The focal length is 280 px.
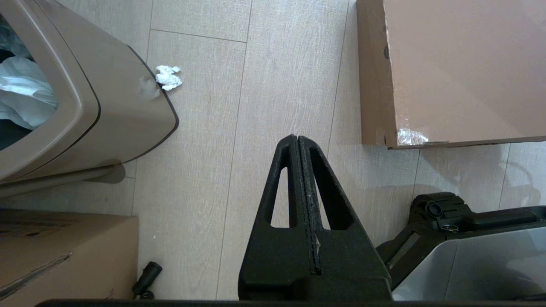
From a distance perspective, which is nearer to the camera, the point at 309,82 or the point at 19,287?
the point at 19,287

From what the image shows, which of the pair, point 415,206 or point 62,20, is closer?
point 62,20

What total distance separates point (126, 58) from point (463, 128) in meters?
0.608

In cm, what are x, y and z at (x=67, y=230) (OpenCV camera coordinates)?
(-39.4, 13.9, 52.7)

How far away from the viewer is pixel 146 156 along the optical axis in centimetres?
64.6

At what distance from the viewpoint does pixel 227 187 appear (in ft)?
2.142

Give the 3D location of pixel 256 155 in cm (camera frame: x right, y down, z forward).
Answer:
(-3.9, -0.5, 64.5)

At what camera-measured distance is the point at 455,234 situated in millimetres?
395

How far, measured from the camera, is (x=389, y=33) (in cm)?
46.8

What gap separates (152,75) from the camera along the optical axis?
1.983 ft

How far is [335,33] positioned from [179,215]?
553 mm

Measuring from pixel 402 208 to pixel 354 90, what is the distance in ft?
0.974

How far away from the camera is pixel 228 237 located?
0.662 meters

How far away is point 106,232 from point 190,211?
0.181m

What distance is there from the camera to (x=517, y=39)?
18.81 inches

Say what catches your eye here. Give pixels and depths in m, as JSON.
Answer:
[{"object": "shoebox", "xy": [460, 68], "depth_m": 0.472}]

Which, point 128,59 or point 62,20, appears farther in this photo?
point 128,59

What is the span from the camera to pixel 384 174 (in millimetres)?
648
